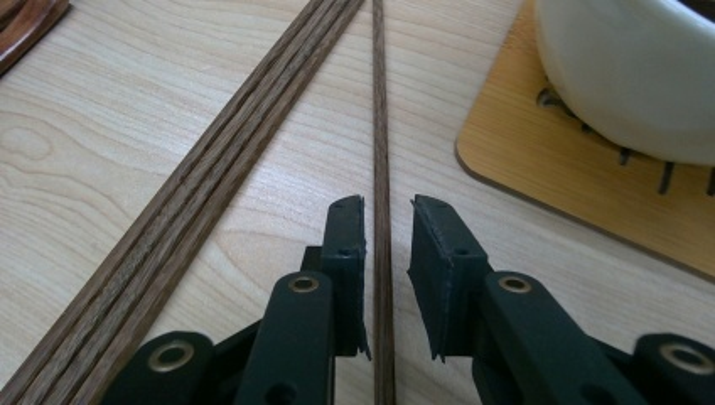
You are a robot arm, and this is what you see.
Q: What is the distance between the camera and the single dark wooden chopstick at pixel <380, 110>? Give it in centimeters. Roughly is fine.
A: 15 cm
Q: I wonder if the white bowl at pixel <633, 70> is further away from the camera than point <265, 75>. Yes or no?
A: no
Q: How much distance separates the camera from the wooden coaster at pixel <542, 161>? Give it in centimeters. Roughly is fine.
A: 14 cm
Q: Find the depth of point <78, 382>. Give it in centimeters. Roughly is fine.
A: 11 cm
Q: Could you work out the distance between point <209, 220> and the white bowl at pixel <633, 70>? Give it in centimeters. Roughly is fine.
A: 13 cm
